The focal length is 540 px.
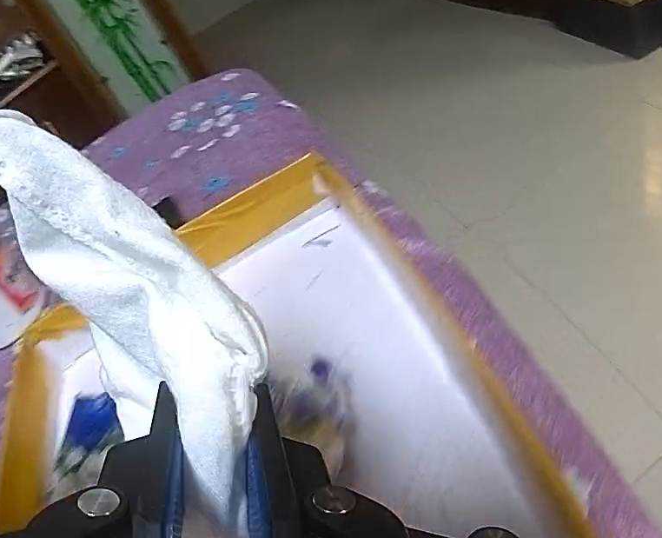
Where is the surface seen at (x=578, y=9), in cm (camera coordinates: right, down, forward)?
(101.8, -96.9, 175.2)

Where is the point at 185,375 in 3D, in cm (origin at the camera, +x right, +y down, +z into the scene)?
(-2.9, 2.2, 10.4)

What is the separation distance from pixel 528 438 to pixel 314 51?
9.437ft

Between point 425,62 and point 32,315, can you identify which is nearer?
point 32,315

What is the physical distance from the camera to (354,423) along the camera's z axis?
230 millimetres

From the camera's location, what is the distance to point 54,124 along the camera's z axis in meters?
1.129

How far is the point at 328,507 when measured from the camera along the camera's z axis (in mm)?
79

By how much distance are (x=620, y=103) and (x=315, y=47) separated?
1776 millimetres

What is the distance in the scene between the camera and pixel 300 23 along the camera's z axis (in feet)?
10.592

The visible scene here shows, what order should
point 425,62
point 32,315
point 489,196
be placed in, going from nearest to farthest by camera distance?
point 32,315
point 489,196
point 425,62

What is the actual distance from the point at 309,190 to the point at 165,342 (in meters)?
0.233

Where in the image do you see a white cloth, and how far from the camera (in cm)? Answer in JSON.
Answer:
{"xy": [124, 271], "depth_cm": 11.2}

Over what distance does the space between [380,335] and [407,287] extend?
0.086 ft

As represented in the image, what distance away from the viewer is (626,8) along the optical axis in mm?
1523

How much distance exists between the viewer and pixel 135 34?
1232 mm

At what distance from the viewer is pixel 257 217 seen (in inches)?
12.98

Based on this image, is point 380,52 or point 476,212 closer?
point 476,212

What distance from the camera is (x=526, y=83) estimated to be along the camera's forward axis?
178.6 centimetres
